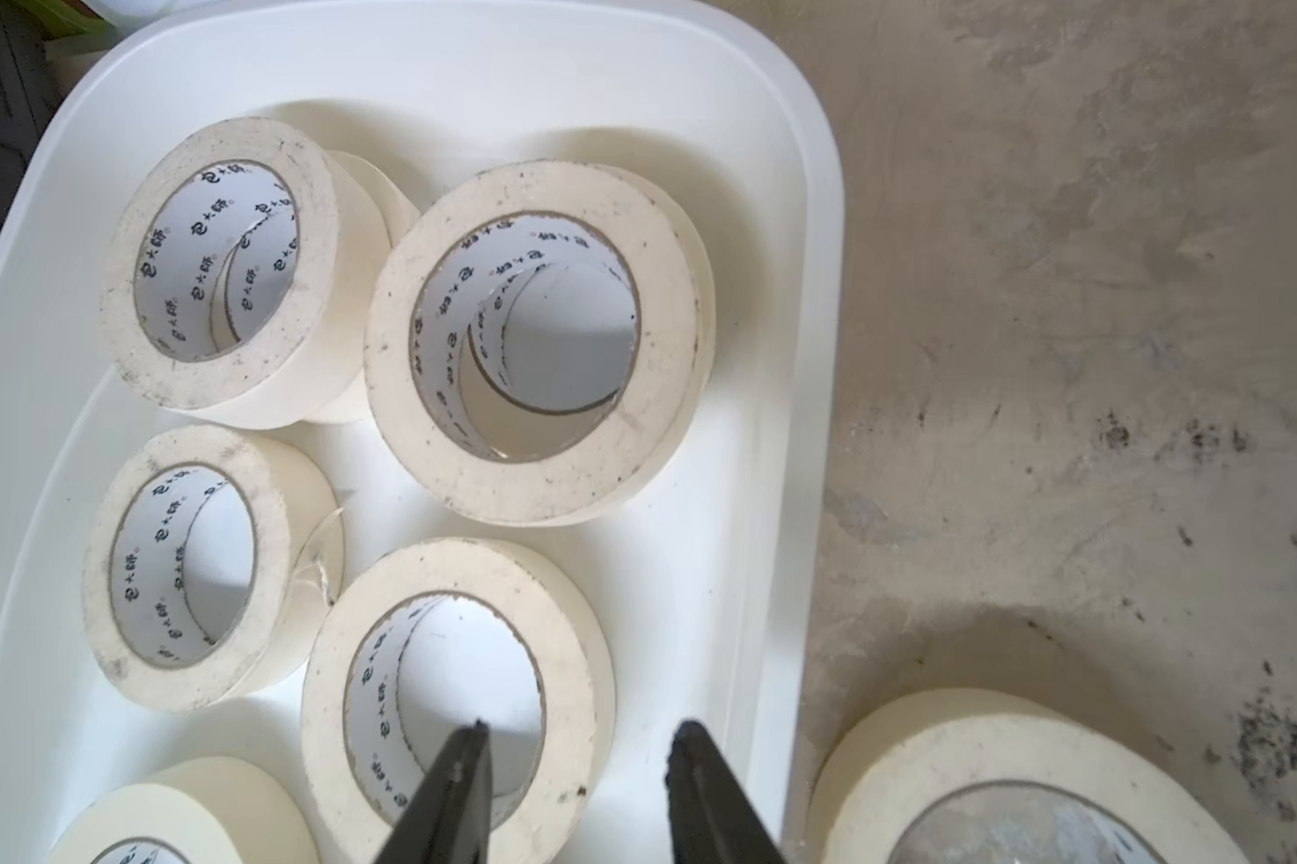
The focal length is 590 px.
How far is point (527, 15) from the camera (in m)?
0.206
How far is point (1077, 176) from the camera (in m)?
0.232
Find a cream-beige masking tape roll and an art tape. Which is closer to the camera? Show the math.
Cream-beige masking tape roll: at (948, 742), depth ≈ 17.8 cm
Art tape: at (250, 243), depth ≈ 28.6 cm
Comparison: 17.8 < 28.6
Answer: cream-beige masking tape roll
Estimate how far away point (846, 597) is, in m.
0.225
